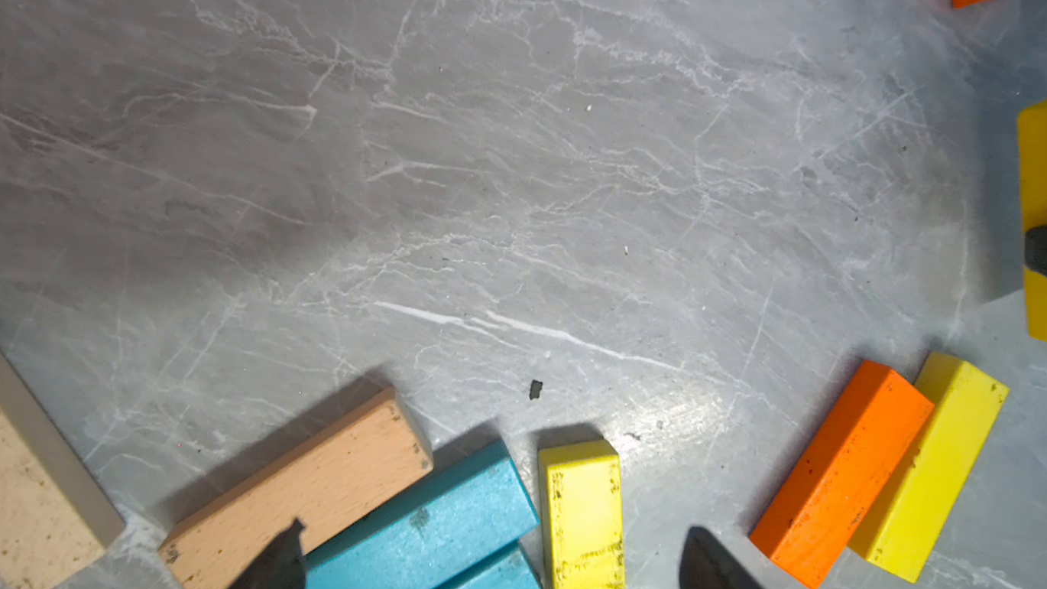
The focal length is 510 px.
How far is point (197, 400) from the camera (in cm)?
17.8
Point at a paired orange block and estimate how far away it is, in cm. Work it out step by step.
Location: (882, 410)
Edges: (780, 567), (903, 378)
Size in pixels = √((903 - 780)² + (567 - 378)²) = 225 px
Physical size ≈ 8.9 cm
Distance = focal length × physical size / size in pixels = 510 × 8.9 / 225 = 20.2 cm
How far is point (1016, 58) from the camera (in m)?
0.22
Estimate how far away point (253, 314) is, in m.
0.18
